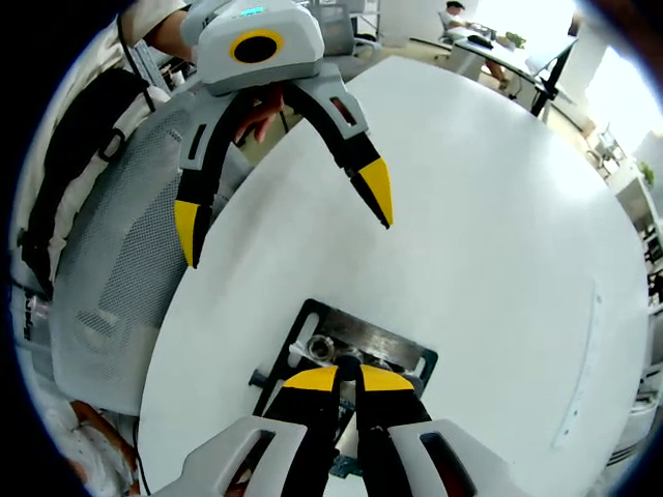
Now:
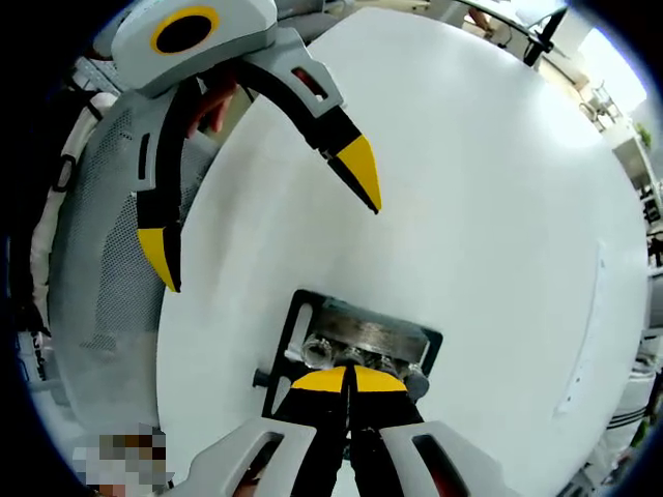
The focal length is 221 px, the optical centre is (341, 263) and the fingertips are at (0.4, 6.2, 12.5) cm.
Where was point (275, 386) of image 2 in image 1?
[271, 389]
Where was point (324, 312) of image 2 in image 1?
[332, 314]
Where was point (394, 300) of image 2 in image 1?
[394, 316]
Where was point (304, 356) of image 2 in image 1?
[308, 351]
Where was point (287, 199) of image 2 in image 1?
[307, 219]
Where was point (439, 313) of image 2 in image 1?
[436, 331]
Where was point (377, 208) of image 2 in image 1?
[389, 223]
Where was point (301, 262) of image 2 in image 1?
[314, 274]
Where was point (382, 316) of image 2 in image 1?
[382, 329]
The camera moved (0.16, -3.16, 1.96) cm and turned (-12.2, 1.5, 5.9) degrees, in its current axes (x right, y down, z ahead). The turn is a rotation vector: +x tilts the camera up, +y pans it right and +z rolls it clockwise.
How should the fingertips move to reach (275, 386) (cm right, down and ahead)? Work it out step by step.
In image 1: (271, 389)
Lens distortion: significant, but it mostly cancels in the depth
Corrected for the turn = (271, 389) rotated by (12.2, -1.5, -5.9) degrees = (281, 339)
Parallax in y = 339 - 386 = -47 px
Pixels from centre = 339 - 263 = 76 px
Depth = (focal length * move down - pixels from centre * move ahead) / parallax = (221 * (-3.16) - 76 * 1.96) / (-47) = (-698.36 - 148.96) / (-47) = -847.32 / (-47) = 18.0 cm
Right of the camera: about -6.2 cm
Down from the camera: about 11.7 cm
Offset = (right, down, depth) - fingertips = (-6.2, 11.7, 18.0) - (0.4, 6.2, 12.5) = (-6.6, 5.5, 5.5) cm
Between the fingers? no
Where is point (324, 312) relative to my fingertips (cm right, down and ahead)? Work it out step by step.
In image 1: (332, 314)
Lens distortion: small
Corrected for the turn = (332, 314) rotated by (12.2, -1.5, -5.9) degrees = (329, 267)
Parallax in y = 267 - 312 = -45 px
Pixels from centre = 267 - 263 = 4 px
Depth = (focal length * move down - pixels from centre * move ahead) / parallax = (221 * (-3.16) - 4 * 1.96) / (-45) = (-698.36 - 7.84) / (-45) = -706.2 / (-45) = 15.7 cm
Right of the camera = (x - centre x) * depth / focal length = (324 - 341) * 15.7 / 221 = -1.2 cm
Down from the camera = (y - centre y) * depth / focal length = (312 - 263) * 15.7 / 221 = 3.5 cm
Offset = (right, down, depth) - fingertips = (-1.2, 3.5, 15.7) - (0.4, 6.2, 12.5) = (-1.6, -2.7, 3.2) cm
Between the fingers? no
